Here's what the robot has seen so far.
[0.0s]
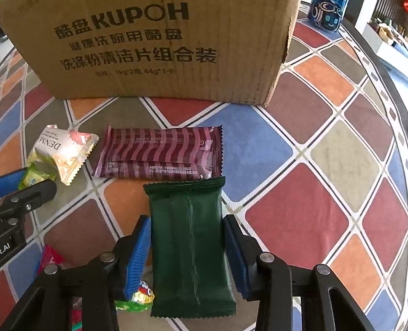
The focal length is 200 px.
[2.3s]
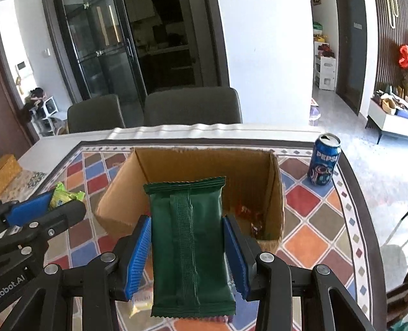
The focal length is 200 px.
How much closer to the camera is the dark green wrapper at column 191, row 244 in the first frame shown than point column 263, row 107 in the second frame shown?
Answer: 123.1 centimetres
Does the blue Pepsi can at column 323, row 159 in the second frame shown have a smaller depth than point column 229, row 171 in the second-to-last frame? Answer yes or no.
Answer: No
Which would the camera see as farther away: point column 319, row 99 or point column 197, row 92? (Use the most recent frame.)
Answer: Point column 319, row 99
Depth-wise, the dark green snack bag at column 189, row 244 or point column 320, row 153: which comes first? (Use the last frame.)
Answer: The dark green snack bag at column 189, row 244
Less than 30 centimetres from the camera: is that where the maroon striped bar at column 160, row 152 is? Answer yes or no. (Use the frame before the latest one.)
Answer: Yes
